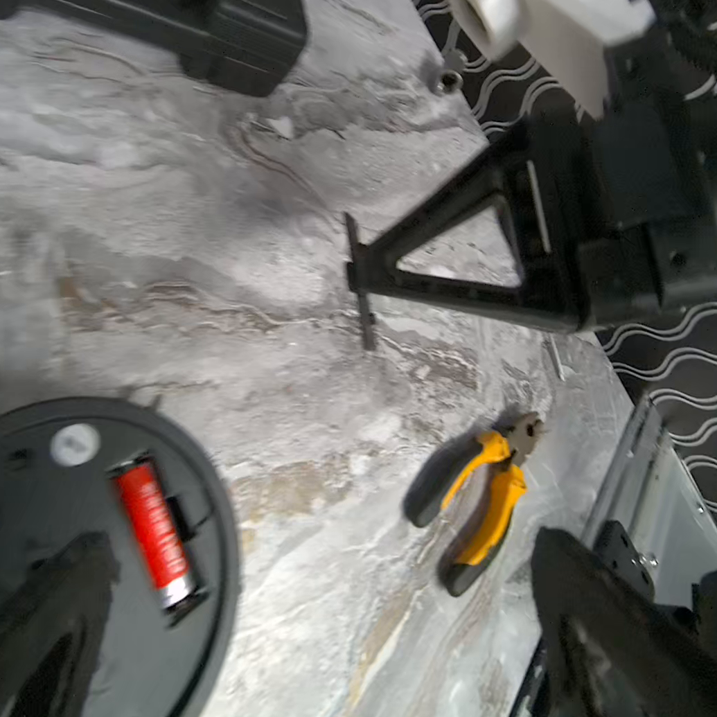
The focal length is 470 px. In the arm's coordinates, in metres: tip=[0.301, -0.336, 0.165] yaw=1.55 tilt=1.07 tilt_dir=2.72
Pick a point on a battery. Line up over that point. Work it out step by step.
Battery: at (158, 526)
Going straight down, the gripper lands at: (166, 557)
Offset right in the image ≈ -0.004 m
Offset up in the image ≈ 0.009 m
Image right, in the arm's axes = (cos(yaw), sin(yaw)) = (cos(1.55), sin(1.55)) = (0.021, 1.000)
Image up, in the arm's axes = (-sin(yaw), cos(yaw)) = (-1.000, 0.021)
Move = offset right · image right + offset up · image up = -0.004 · (0.021, 1.000) + 0.009 · (-1.000, 0.021) = (-0.009, -0.004) m
Goal = tip + move = (0.301, -0.336) + (-0.009, -0.004) = (0.292, -0.340) m
Distance to move = √((-0.009)² + (-0.004)²) = 0.010 m
Lined up already (within 0.02 m)? 0.010 < 0.02, so yes
